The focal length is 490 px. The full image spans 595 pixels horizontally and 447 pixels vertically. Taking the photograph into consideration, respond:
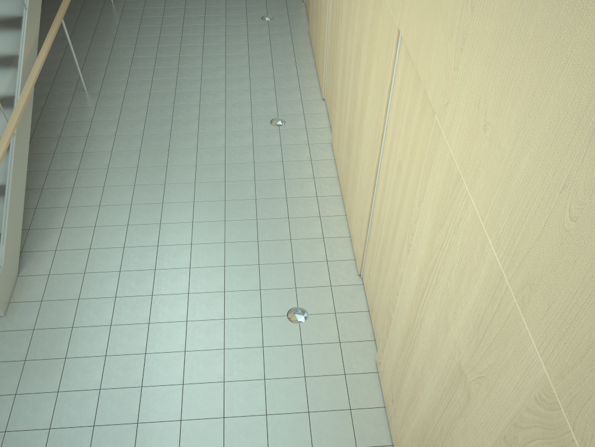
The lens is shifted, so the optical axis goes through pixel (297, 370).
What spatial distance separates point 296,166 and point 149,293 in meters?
2.33

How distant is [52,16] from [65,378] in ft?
22.6

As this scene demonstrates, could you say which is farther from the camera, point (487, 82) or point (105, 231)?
point (105, 231)

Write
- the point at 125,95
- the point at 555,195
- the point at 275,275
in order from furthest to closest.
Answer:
1. the point at 125,95
2. the point at 275,275
3. the point at 555,195

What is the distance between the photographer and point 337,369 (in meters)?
4.00

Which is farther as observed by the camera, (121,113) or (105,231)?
(121,113)

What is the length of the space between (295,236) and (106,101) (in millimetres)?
3455

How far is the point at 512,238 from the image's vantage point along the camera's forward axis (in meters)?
1.70

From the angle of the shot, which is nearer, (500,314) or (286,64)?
(500,314)

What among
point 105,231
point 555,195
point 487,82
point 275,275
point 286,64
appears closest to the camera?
point 555,195

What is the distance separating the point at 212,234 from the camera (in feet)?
16.0

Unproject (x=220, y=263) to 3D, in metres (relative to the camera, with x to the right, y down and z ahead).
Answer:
(-0.73, -1.02, 4.66)

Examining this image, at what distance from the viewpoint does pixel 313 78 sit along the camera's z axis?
21.7ft

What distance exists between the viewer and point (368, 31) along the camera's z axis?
3623 millimetres

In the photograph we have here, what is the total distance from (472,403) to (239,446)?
1939 mm

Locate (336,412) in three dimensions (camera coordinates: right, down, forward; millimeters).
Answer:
(300, 312, 3778)

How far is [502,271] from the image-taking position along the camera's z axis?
1784 mm

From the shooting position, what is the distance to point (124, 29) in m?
7.37

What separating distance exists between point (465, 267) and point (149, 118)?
536 centimetres

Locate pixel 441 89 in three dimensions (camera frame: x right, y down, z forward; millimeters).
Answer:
(660, -1290, 2265)

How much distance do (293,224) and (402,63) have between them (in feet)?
7.17

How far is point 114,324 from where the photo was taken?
4238mm

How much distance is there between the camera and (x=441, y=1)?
2195mm
